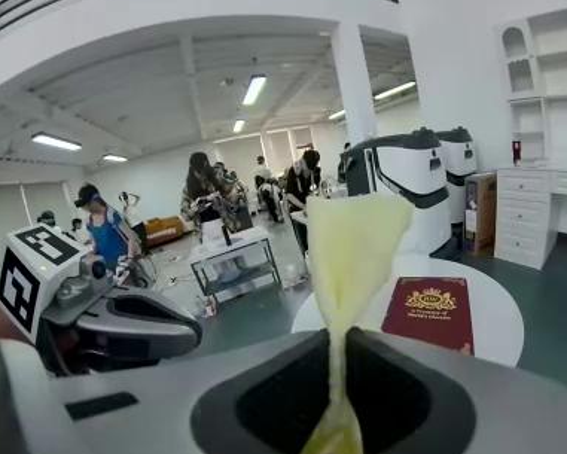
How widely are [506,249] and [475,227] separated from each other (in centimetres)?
31.1

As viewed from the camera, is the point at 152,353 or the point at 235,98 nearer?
the point at 152,353

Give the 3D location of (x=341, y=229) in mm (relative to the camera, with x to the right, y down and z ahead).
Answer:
(30, 2, 114)

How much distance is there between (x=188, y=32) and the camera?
5.515 feet

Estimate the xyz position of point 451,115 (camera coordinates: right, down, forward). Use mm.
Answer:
(1666, -1175, 1722)

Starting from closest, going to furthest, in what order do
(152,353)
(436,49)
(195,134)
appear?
(152,353) → (436,49) → (195,134)

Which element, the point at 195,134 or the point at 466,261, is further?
the point at 195,134

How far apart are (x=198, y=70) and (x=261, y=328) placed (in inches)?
126.24

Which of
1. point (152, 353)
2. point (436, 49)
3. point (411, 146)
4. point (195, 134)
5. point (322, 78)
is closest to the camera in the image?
point (152, 353)

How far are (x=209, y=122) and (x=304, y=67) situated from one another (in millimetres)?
2737

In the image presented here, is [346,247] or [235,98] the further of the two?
[235,98]

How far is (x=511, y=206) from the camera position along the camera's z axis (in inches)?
41.93

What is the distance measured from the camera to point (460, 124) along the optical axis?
1659 mm

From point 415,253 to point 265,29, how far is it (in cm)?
280.5

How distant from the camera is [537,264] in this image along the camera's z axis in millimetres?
943

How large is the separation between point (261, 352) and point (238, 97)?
489.6 centimetres

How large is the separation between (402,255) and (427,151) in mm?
1018

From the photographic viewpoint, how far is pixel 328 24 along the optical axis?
5.671 ft

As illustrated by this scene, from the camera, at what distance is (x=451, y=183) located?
152.3 centimetres

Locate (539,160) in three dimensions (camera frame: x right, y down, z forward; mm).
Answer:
(1701, -466, 862)

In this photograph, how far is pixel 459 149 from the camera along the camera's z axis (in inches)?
56.86

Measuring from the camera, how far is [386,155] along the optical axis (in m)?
1.274

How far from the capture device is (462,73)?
1.433 meters
